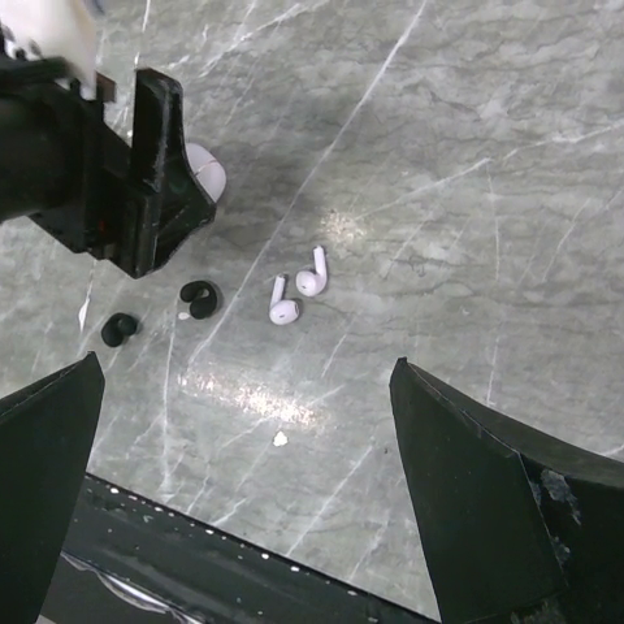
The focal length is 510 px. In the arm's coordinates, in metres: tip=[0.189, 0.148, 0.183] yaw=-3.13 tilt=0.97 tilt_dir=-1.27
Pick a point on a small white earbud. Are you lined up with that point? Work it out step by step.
Small white earbud: at (282, 308)
Spot straight below the gripper: (366, 350)
Gap right in the picture ≈ -0.049 m
Gap up in the picture ≈ 0.025 m
Picture right, in the arm's axes = (cos(yaw), sin(yaw)) = (cos(-3.13), sin(-3.13)) = (-1.000, -0.012)
Picture up, in the arm's axes = (-sin(yaw), cos(yaw)) = (0.012, -1.000)
Move = gap right × picture right + gap up × picture up = -0.049 × (-1.000, -0.012) + 0.025 × (0.012, -1.000) = (0.049, -0.024) m
Goal = tip + move = (0.189, 0.148) + (0.049, -0.024) = (0.238, 0.124) m
Distance to move = √(0.049² + (-0.024)²) = 0.055 m
Lined up (within 0.02 m)? 0.055 ≥ 0.02, so no
